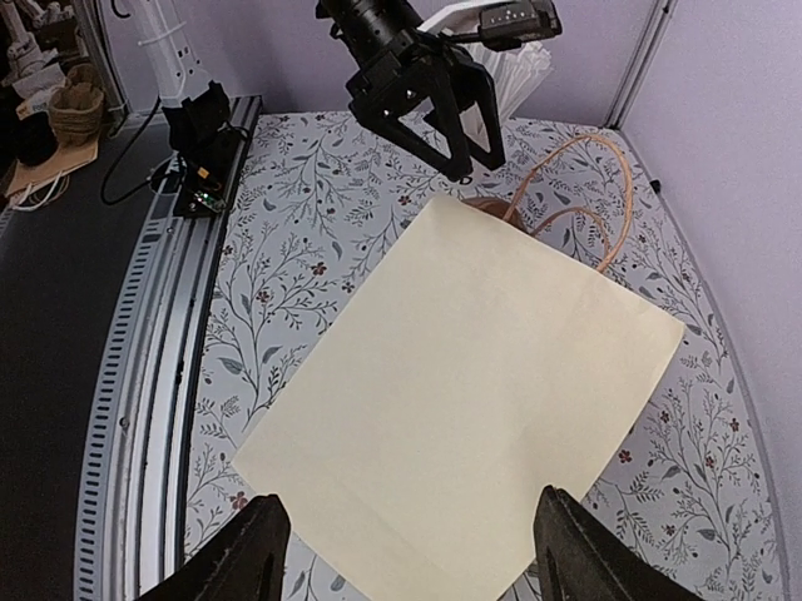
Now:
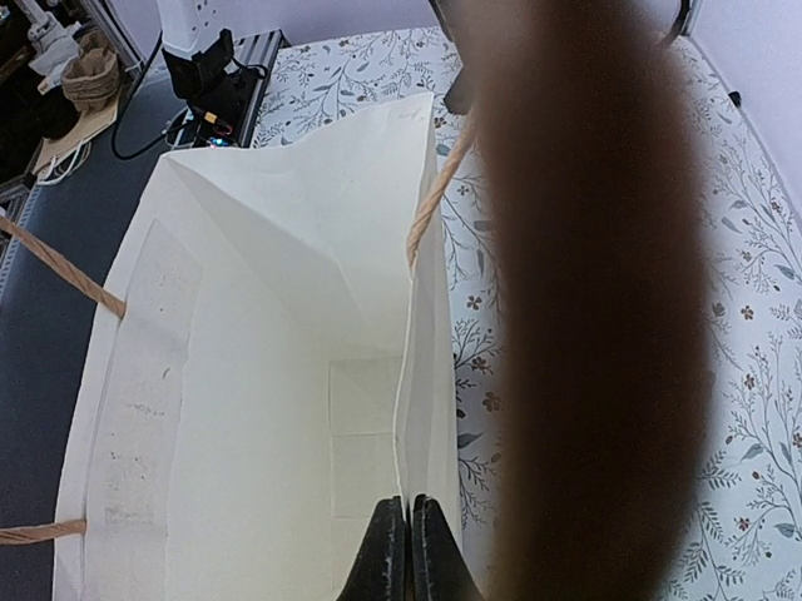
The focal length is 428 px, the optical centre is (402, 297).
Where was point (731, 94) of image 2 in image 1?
[652, 182]
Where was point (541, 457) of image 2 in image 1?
hidden
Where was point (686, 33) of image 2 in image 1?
[617, 127]
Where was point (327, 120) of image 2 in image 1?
[306, 189]
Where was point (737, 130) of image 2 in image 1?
[655, 214]
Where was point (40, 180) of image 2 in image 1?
[13, 205]
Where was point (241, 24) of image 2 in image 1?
[226, 81]
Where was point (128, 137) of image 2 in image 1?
[113, 179]
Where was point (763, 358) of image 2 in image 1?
[676, 398]
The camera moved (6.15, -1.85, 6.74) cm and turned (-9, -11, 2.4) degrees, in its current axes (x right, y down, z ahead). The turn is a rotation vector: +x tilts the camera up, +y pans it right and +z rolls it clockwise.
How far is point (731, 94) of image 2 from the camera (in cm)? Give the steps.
Match in image 1: (652, 182)
Lens distortion: too large to triangulate
Depth by eye ≈ 47.4 cm
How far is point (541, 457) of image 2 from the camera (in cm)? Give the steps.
Match in image 1: hidden, so can't triangulate
Depth by eye ≈ 32.8 cm
